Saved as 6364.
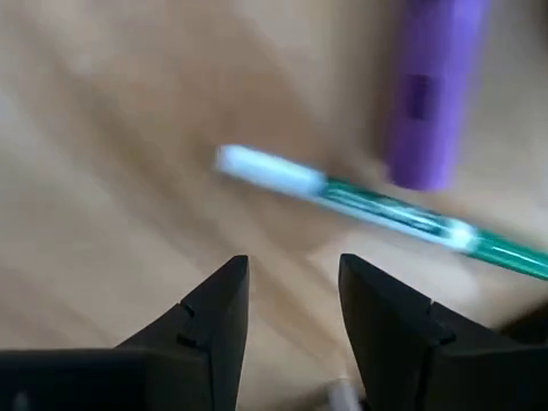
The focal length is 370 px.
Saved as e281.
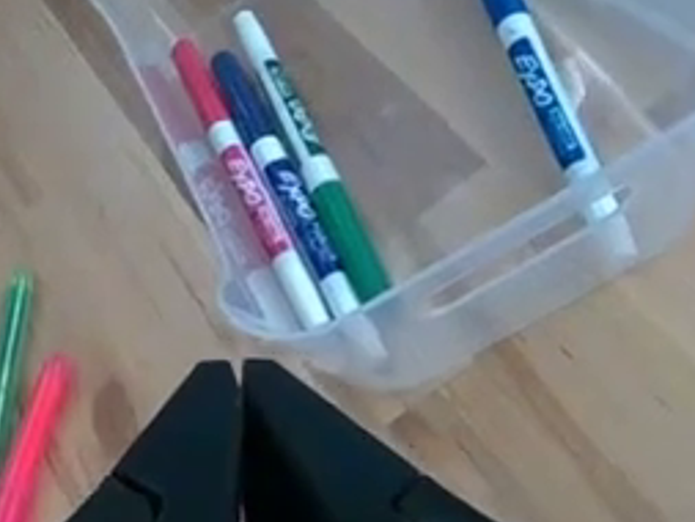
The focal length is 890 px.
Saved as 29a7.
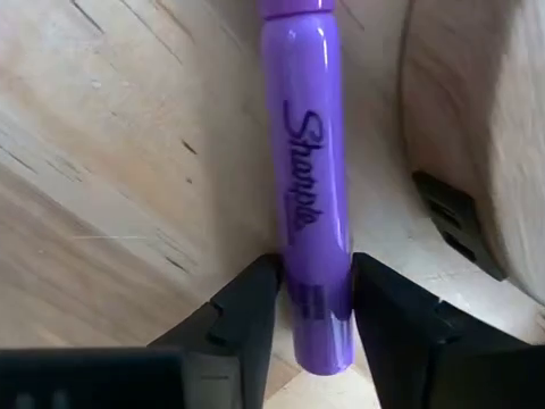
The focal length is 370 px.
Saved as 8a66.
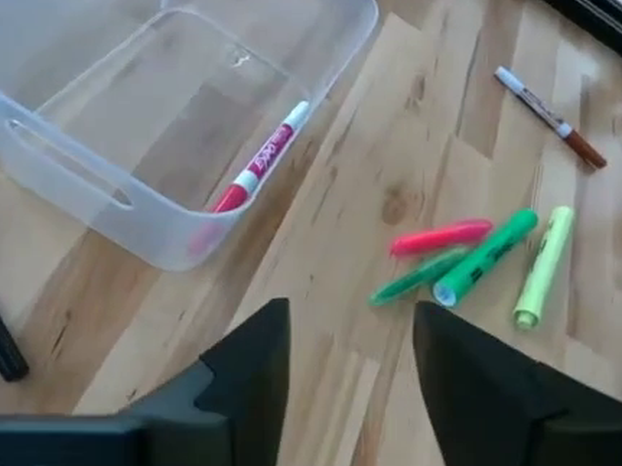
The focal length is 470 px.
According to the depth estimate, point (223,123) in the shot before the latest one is 7.9 cm from the camera.
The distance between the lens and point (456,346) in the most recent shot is 8.1 cm.
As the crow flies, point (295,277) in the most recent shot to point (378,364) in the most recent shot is 7.0 cm.
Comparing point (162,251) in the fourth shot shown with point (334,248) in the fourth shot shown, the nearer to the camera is point (162,251) in the fourth shot shown.
